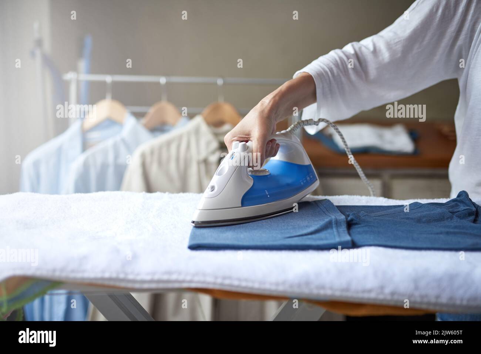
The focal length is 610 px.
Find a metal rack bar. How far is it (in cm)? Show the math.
Pixel: (172, 79)
Edges: (63, 75), (288, 79)
Span in the image = sqrt((288 - 63)^2 + (79 - 75)^2) = 225 px
True span ≈ 80.5 cm
Depth = focal length * true span / span in the image = 610 * 80.5 / 225 = 218.2 cm
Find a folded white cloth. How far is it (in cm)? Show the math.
Pixel: (374, 137)
Edges: (324, 131), (413, 142)
Span in the image = sqrt((413 - 324)^2 + (142 - 131)^2) = 90 px
True span ≈ 36.7 cm
Depth = focal length * true span / span in the image = 610 * 36.7 / 90 = 248.7 cm
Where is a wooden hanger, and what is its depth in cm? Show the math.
Pixel: (105, 114)
Edges: (81, 123), (124, 105)
Span in the image = sqrt((124 - 81)^2 + (123 - 105)^2) = 47 px
True span ≈ 16.3 cm
Depth = focal length * true span / span in the image = 610 * 16.3 / 47 = 211.6 cm
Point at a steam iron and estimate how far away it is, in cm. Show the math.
Pixel: (256, 185)
Edges: (192, 218), (309, 160)
Span in the image = sqrt((309 - 192)^2 + (218 - 160)^2) = 131 px
True span ≈ 28.2 cm
Depth = focal length * true span / span in the image = 610 * 28.2 / 131 = 131.3 cm
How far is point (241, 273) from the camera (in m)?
1.13
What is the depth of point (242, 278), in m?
1.12
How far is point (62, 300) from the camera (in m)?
1.84
